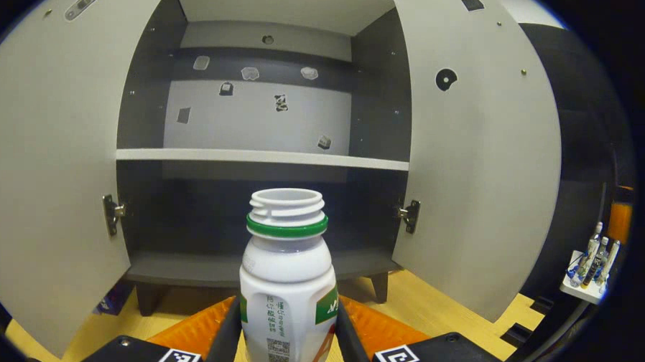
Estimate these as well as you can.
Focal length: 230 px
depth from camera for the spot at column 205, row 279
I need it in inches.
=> 10.1 inches.
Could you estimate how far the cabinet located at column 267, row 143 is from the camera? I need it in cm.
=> 55.1 centimetres.
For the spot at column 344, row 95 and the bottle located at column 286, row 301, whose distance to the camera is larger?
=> The spot at column 344, row 95.
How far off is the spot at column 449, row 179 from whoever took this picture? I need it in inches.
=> 11.4 inches.
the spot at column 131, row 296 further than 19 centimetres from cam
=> Yes.
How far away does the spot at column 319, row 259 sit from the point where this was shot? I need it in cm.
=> 9.3 centimetres.
